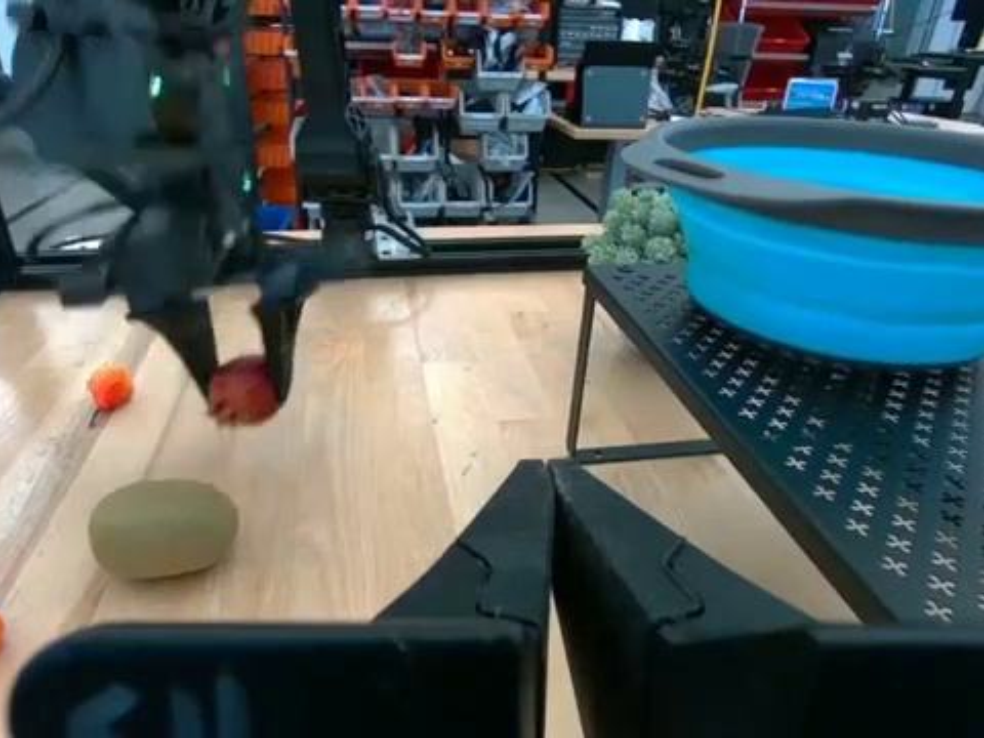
On screen, must the large red-orange fruit located at (240, 398) move down or up to reach the olive-tan oval fruit located at (162, 523)?

down

Estimate the width of the large red-orange fruit located at (240, 398): is it below 70 mm? Yes or no?

yes

